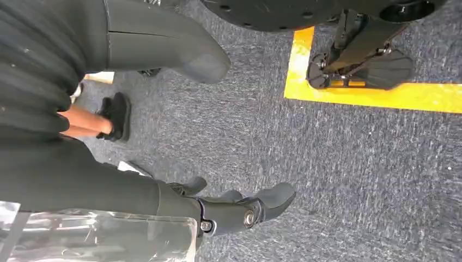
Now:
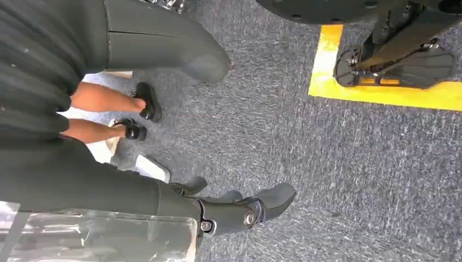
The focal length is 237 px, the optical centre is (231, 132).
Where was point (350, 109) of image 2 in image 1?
[323, 111]
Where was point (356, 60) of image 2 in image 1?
[324, 64]
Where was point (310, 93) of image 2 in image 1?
[285, 96]
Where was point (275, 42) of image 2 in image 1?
[251, 46]
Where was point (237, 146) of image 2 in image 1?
[218, 148]
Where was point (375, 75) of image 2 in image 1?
[343, 77]
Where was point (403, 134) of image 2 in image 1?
[371, 132]
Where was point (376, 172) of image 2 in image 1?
[348, 170]
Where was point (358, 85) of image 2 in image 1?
[328, 88]
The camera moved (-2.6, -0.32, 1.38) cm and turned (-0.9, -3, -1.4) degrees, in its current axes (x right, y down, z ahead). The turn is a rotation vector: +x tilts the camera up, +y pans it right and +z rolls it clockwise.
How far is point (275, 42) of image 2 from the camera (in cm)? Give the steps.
Match in image 1: (251, 46)
Lens distortion: small
Without the rotation = (251, 46) rotated by (0.9, 3, 1.4) degrees = (266, 42)
Shift in x = 266 - 275 = -9 px, too small to triangulate
Estimated depth ≈ 75.8 cm
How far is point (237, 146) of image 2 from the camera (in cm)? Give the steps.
Match in image 1: (218, 148)
Lens distortion: small
Without the rotation = (218, 148) rotated by (0.9, 3, 1.4) degrees = (230, 144)
Shift in x = 230 - 237 = -7 px, too small to triangulate
Estimated depth ≈ 84.5 cm
